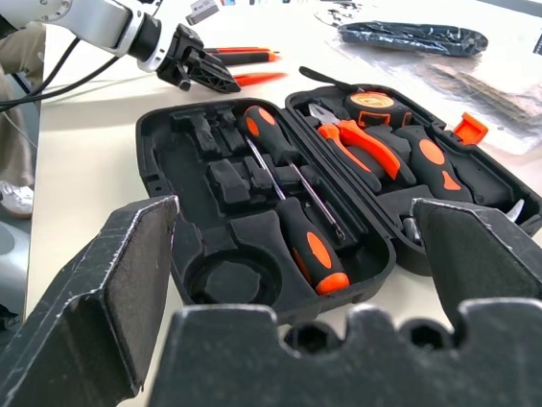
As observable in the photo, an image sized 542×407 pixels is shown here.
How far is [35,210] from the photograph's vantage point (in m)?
0.291

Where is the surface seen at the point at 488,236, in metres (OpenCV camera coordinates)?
(0.039, 0.006, 0.069)

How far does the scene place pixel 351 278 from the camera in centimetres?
25.1

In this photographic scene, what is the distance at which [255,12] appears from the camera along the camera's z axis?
74.4cm

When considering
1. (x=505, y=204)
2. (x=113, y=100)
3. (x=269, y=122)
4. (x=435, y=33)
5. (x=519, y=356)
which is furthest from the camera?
(x=435, y=33)

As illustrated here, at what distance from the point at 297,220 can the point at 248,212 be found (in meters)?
0.044

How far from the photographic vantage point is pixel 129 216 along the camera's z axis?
0.076 meters

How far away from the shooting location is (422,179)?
0.315 metres

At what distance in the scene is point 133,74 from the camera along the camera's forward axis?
47.9 centimetres

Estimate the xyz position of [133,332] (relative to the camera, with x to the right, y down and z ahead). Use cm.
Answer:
(-2.4, 2.3, 6.8)

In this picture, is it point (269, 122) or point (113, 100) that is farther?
point (113, 100)

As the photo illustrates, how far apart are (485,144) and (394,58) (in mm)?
242

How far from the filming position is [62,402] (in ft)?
0.190

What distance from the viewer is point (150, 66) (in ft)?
1.324

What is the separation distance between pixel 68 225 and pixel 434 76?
1.600 feet

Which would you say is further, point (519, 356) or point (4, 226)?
point (4, 226)

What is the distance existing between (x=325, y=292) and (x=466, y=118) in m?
0.254

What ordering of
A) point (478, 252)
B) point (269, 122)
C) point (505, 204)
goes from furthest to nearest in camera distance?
1. point (269, 122)
2. point (505, 204)
3. point (478, 252)

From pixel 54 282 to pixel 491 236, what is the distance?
0.075 m

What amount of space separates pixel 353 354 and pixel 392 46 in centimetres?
63.5

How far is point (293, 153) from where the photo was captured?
327 millimetres

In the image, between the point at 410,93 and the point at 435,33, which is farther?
the point at 435,33

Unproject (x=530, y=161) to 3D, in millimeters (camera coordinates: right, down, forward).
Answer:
(276, -44, 402)
